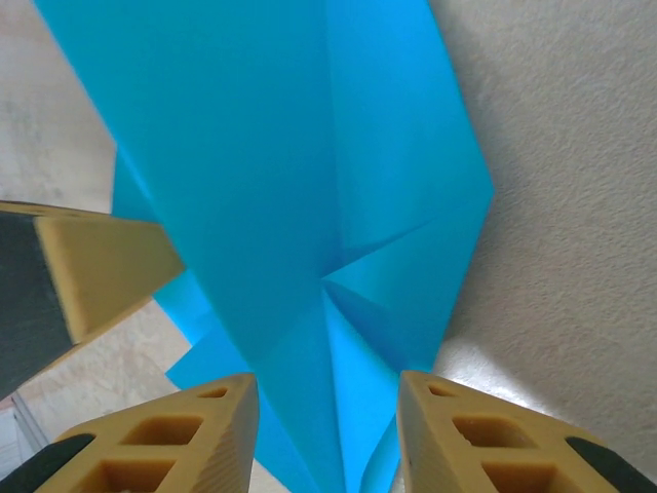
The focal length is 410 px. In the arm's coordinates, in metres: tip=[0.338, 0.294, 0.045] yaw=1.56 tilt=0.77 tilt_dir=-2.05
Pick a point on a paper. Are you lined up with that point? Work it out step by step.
Paper: at (293, 134)
Where the gripper would land, going straight down: (379, 360)
Gap right in the image ≈ -0.016 m
Gap up in the image ≈ 0.059 m
Image right, in the arm's axes = (cos(yaw), sin(yaw)) = (cos(1.56), sin(1.56)) = (0.011, 1.000)
Image up, in the arm's axes = (-sin(yaw), cos(yaw)) = (-1.000, 0.011)
Move = gap right · image right + gap up · image up = -0.016 · (0.011, 1.000) + 0.059 · (-1.000, 0.011) = (-0.059, -0.015) m
New position = tip + move = (0.338, 0.294) + (-0.059, -0.015) = (0.279, 0.279) m
Distance to move = √((-0.059)² + (-0.015)²) = 0.061 m
Lined up (within 0.02 m)? 0.061 ≥ 0.02, so no
